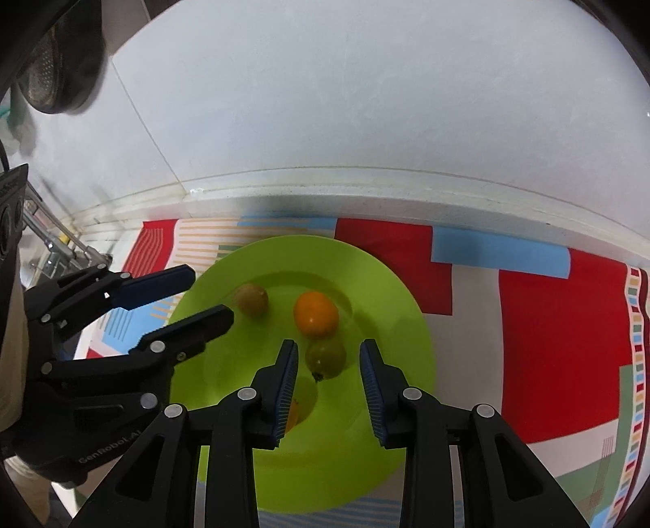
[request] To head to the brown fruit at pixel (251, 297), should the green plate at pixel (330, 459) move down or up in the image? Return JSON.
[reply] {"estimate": "up"}
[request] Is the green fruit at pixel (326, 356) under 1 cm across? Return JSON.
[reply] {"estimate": false}
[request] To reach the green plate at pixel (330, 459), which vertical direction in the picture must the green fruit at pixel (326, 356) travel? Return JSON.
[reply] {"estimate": "down"}
